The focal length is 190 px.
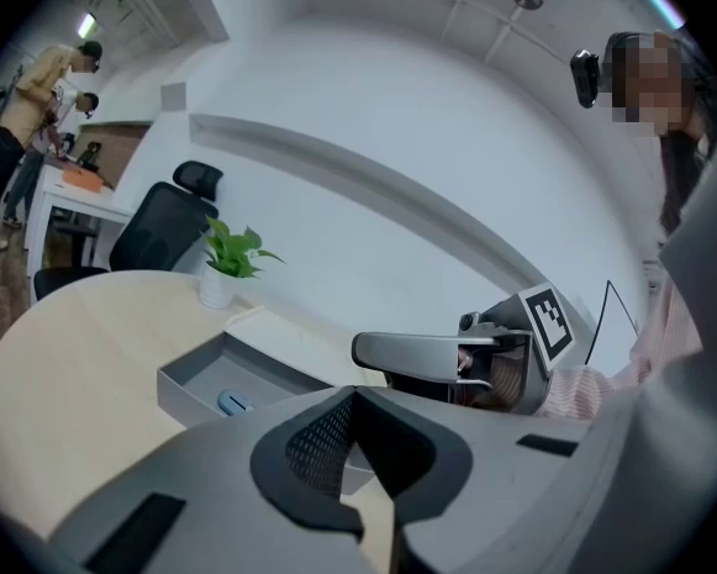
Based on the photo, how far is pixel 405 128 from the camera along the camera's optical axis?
745 mm

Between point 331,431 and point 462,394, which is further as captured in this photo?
point 462,394

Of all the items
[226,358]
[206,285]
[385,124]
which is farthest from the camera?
[385,124]

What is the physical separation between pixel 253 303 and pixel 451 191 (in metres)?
0.945

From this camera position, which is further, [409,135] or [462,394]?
[409,135]

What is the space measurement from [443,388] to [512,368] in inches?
2.18

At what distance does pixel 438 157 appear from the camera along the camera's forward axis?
750 mm

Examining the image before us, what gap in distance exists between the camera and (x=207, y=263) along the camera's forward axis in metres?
0.382

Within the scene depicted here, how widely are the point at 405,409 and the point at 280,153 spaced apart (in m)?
1.227

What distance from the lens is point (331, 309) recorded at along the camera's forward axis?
917mm

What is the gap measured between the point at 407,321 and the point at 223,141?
158.8cm

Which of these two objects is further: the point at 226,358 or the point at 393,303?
the point at 393,303

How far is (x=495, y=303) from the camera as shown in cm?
94.6

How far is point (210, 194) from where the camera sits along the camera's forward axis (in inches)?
31.17

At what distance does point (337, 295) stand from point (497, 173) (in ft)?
3.487

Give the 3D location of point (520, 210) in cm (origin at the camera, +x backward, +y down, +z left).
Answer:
(-77.2, -41.0, -85.5)

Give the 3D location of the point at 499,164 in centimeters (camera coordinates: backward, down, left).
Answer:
(-76.0, -65.8, -75.2)

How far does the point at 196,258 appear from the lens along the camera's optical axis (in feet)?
2.835

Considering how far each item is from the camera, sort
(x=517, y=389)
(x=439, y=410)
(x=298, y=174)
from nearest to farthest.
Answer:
(x=439, y=410)
(x=517, y=389)
(x=298, y=174)

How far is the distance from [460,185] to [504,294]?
671mm

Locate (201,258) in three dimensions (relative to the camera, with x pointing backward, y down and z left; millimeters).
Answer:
(-867, -168, 889)

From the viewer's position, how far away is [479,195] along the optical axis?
0.760 meters

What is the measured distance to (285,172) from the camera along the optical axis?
88.2 centimetres
